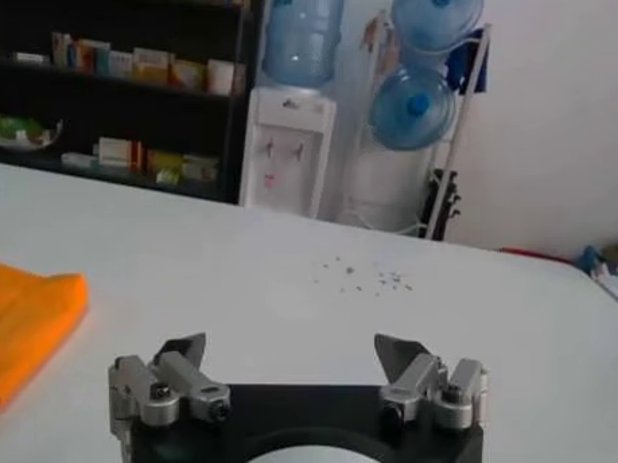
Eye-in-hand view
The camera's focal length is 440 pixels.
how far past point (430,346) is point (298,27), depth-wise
3.5 feet.
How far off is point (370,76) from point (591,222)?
I get 4.0 feet.
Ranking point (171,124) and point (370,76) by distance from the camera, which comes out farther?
The more distant is point (171,124).
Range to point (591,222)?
6.5 feet.
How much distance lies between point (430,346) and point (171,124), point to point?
About 5.6 feet.
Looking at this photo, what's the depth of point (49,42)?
It's about 5.9 feet away.
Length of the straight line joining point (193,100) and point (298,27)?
Best guess: 1.9 feet.
